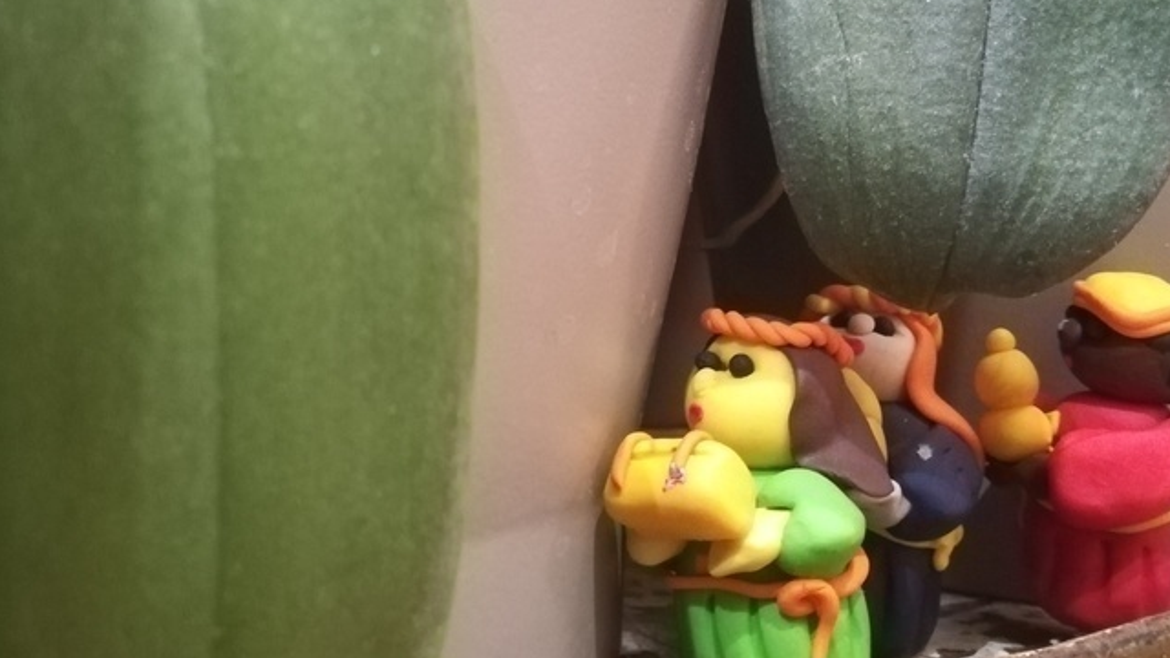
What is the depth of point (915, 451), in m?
0.170
